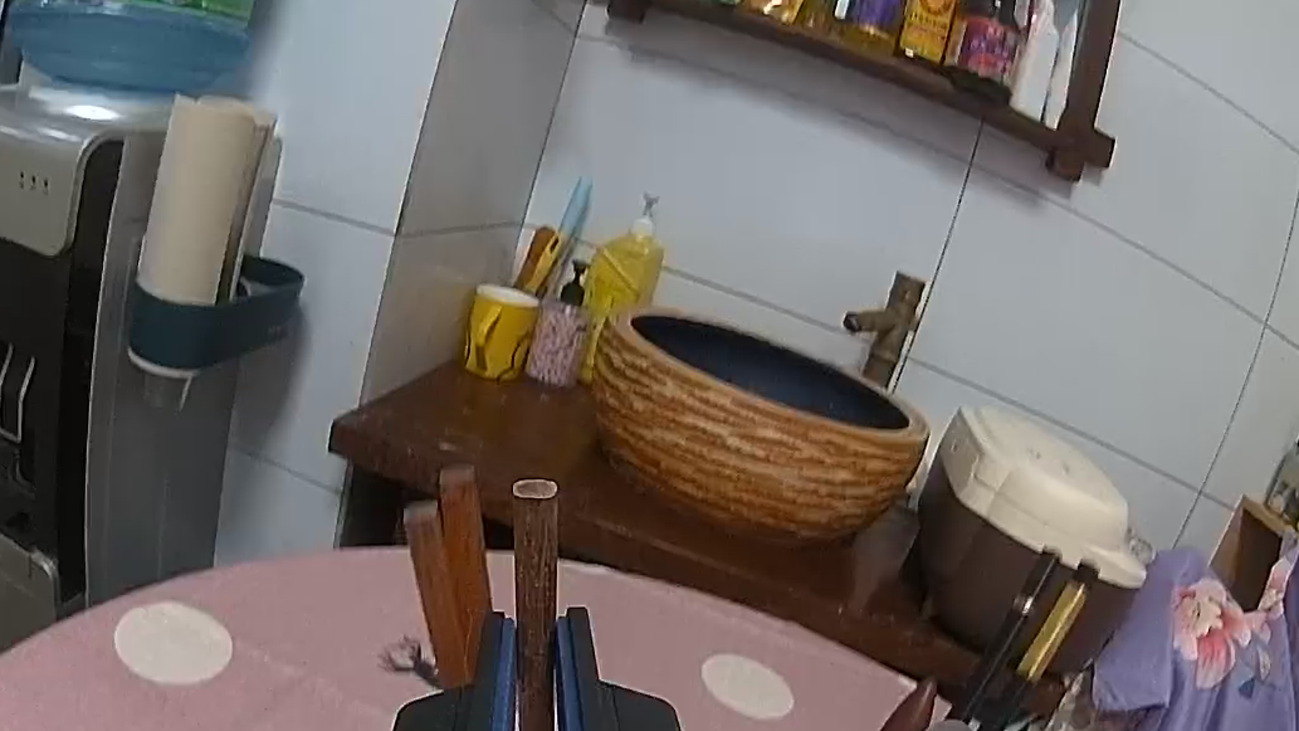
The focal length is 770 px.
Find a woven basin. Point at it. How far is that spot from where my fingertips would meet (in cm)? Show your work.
Where the fingertips would meet: at (534, 638), depth: about 13.1 cm
Woven basin: at (768, 440), depth: about 66.8 cm
Ahead = object depth - fingertip depth = 66.8 - 13.1 = 53.7 cm
Right of the fingertips: about 20.8 cm
Down from the fingertips: about -3.1 cm
Straight-line distance = sqrt(ahead^2 + right^2 + down^2) = sqrt(53.7^2 + 20.8^2 + (-3.1)^2) = 57.7 cm
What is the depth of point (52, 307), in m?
0.552
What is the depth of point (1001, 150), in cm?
88.7
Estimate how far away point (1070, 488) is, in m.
0.553
